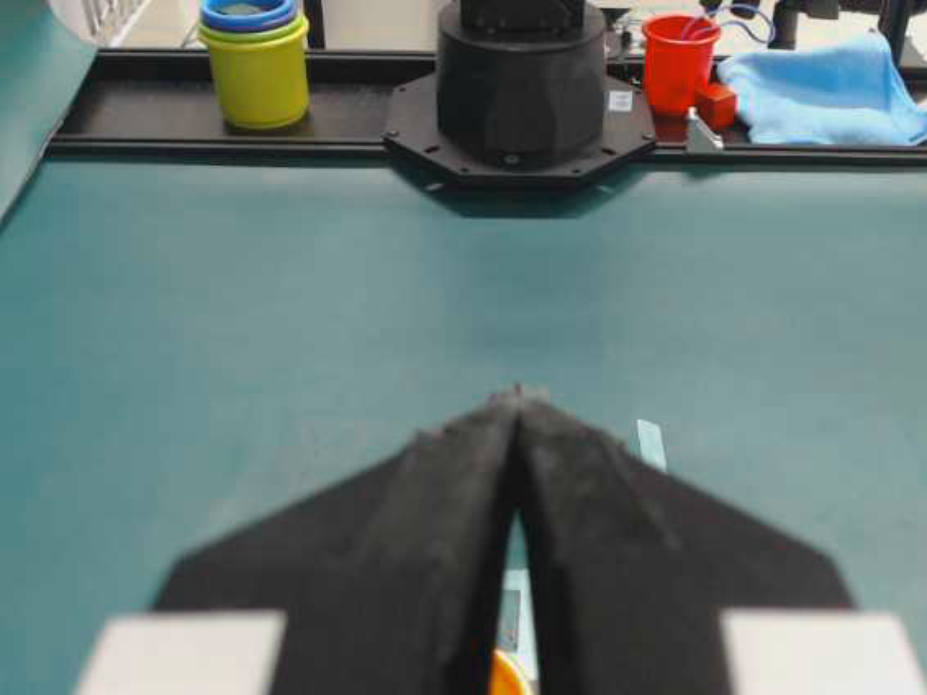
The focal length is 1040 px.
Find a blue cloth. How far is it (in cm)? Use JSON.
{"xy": [814, 90], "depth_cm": 78.5}
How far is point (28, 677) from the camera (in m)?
0.394
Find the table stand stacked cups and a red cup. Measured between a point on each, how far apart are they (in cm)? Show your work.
Table stand stacked cups: pixel (256, 58), depth ≈ 72.0 cm
Red cup: pixel (678, 61), depth ≈ 73.8 cm
Gap across the image ≈ 29.5 cm
Depth gap = 73.8 - 72.0 = 1.8 cm
Straight-line distance = sqrt(gap across the image^2 + depth gap^2) = sqrt(29.5^2 + 1.8^2) = 29.6 cm
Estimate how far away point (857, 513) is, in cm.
46.8
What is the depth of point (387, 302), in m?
0.598
